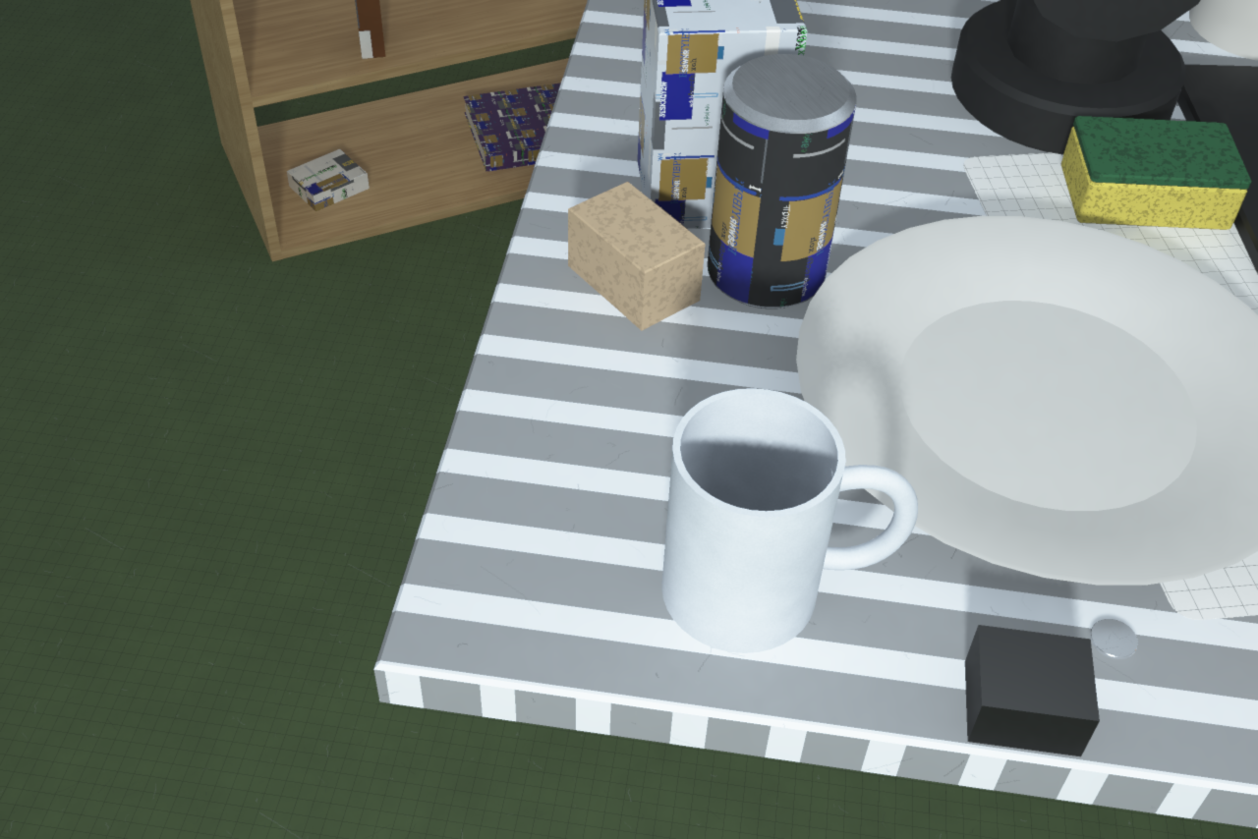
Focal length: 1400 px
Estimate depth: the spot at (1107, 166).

Roughly 31.4 in.

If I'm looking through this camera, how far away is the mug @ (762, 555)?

I'd say 21.9 in.

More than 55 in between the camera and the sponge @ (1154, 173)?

No.

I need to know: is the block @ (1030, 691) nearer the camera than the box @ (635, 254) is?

Yes.

